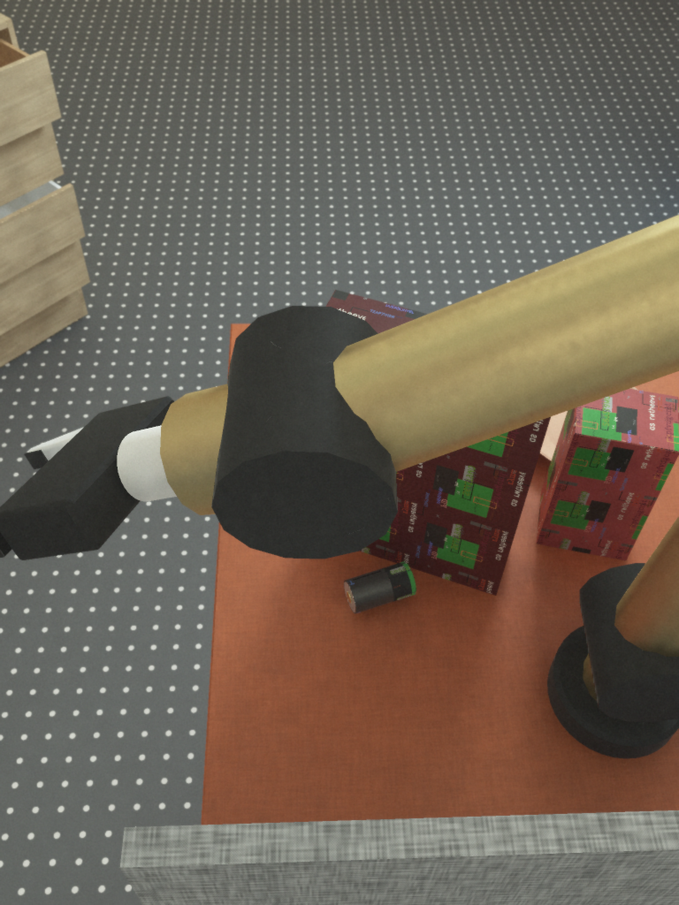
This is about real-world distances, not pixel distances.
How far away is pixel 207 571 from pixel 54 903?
2.189 feet

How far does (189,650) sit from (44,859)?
43.8cm

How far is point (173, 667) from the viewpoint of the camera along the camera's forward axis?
1.74m

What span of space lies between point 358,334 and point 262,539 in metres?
0.11

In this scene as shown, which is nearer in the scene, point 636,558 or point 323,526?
point 323,526

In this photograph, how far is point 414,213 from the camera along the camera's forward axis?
2.69m

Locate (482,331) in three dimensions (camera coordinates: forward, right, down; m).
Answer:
(0.407, 0.065, -0.055)

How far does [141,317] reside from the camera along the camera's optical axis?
237.0cm

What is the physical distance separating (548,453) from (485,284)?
5.295 ft

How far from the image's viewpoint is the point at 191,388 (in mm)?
2211

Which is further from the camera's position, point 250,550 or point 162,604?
point 162,604

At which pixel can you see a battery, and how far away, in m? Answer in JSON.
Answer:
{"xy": [379, 587], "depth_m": 0.830}

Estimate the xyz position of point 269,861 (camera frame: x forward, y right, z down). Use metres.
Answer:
(0.465, -0.036, 0.212)

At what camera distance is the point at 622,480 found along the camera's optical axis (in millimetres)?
801

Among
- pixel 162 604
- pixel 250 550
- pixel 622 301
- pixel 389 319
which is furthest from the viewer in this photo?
pixel 162 604

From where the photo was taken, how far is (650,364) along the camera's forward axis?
1.315ft

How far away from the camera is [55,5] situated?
3492mm

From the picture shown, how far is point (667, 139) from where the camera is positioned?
297.7 centimetres
